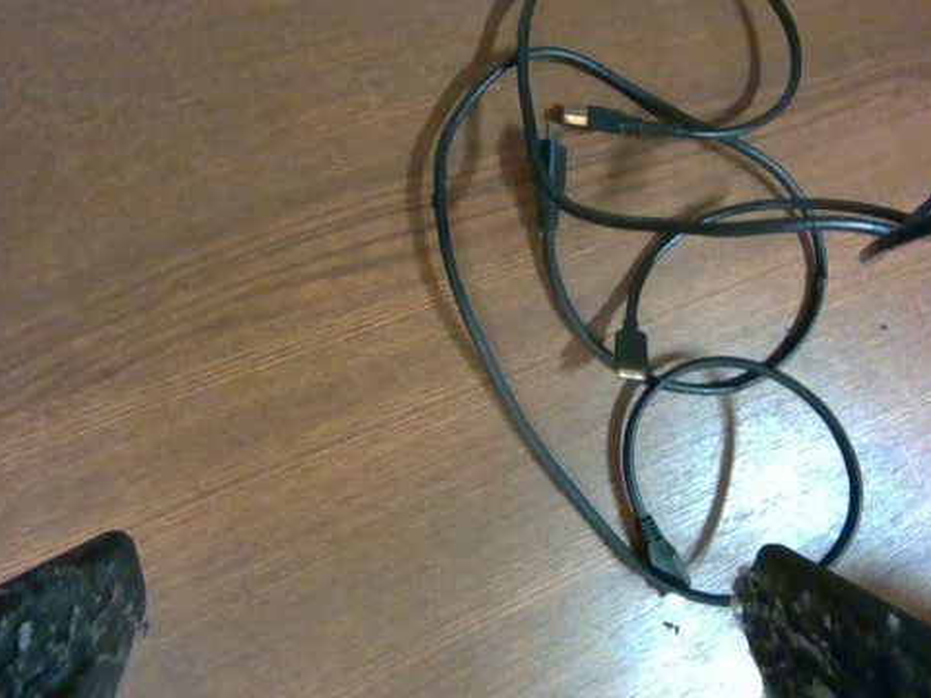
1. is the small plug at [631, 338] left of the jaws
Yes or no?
No.
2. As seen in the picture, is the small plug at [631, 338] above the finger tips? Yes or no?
Yes.
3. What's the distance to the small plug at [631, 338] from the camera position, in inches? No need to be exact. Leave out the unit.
13
